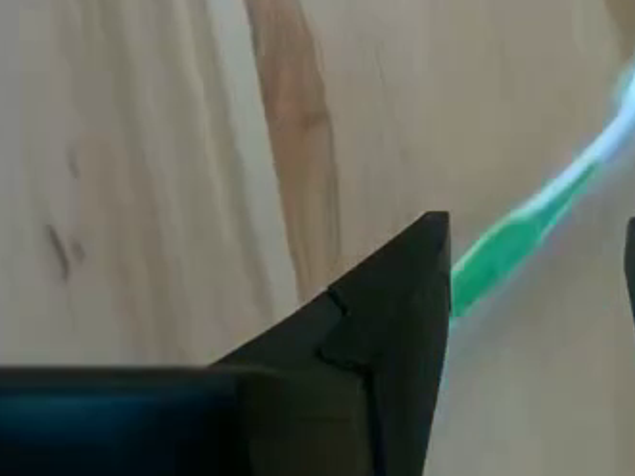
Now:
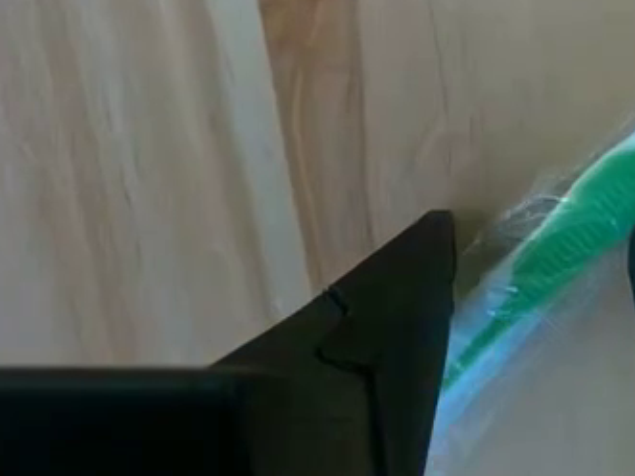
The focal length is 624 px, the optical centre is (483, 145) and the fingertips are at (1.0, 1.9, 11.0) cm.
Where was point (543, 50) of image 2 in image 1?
[453, 162]
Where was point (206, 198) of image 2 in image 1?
[232, 265]
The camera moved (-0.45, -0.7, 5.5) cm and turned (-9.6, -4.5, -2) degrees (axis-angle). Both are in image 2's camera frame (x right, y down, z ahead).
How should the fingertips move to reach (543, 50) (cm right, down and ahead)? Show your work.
In image 1: (453, 162)
Lens distortion: small
Corrected for the turn = (453, 162) rotated by (9.6, 4.5, 2) degrees = (503, 57)
Disparity in x = 503 - 543 = -40 px
Pixels from centre = 503 - 483 = 20 px
Depth = (focal length * move right - pixels from centre * move ahead) / disparity = (624 * (-0.45) - 20 * 5.5) / (-40) = (-280.8 - 110) / (-40) = -390.8 / (-40) = 9.8 cm
Right of the camera = (x - centre x) * depth / focal length = (543 - 483) * 9.8 / 624 = 0.9 cm
Down from the camera = (y - centre y) * depth / focal length = (50 - 145) * 9.8 / 624 = -1.5 cm
Offset = (right, down, depth) - fingertips = (0.9, -1.5, 9.8) - (1.0, 1.9, 11.0) = (-0.1, -3.4, -1.2) cm
Between the fingers? no
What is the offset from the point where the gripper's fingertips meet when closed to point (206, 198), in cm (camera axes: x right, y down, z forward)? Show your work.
In image 1: (232, 265)
Lens distortion: small
Corrected for the turn = (232, 265) rotated by (9.6, 4.5, 2) degrees = (289, 150)
Disparity in x = 289 - 206 = 83 px
Pixels from centre = 289 - 483 = -194 px
Depth = (focal length * move right - pixels from centre * move ahead) / disparity = (624 * (-0.45) - (-194) * 5.5) / 83 = (-280.8 - (-1067)) / 83 = 786.2 / 83 = 9.5 cm
Right of the camera = (x - centre x) * depth / focal length = (206 - 483) * 9.5 / 624 = -4.2 cm
Down from the camera = (y - centre y) * depth / focal length = (198 - 145) * 9.5 / 624 = 0.8 cm
Offset = (right, down, depth) - fingertips = (-4.2, 0.8, 9.5) - (1.0, 1.9, 11.0) = (-5.2, -1.1, -1.5) cm
Between the fingers? no
